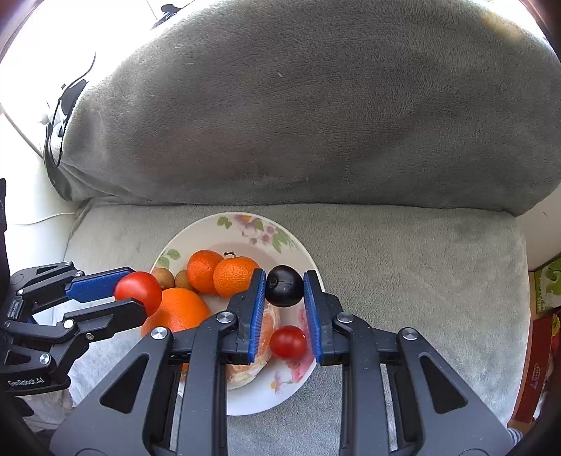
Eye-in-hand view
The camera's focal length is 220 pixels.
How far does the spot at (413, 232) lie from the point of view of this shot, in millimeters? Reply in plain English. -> The distance from the camera to the spot at (413, 232) is 174 millimeters.
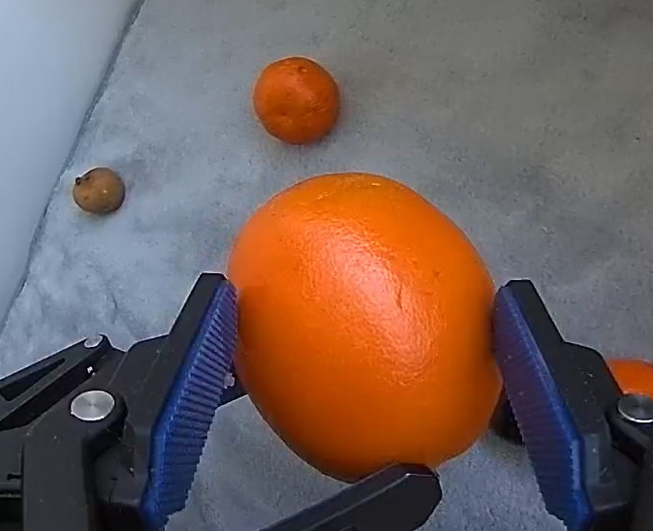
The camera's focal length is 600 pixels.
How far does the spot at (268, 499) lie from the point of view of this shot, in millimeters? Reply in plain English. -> The distance from the camera to the spot at (268, 499) is 253 millimeters.
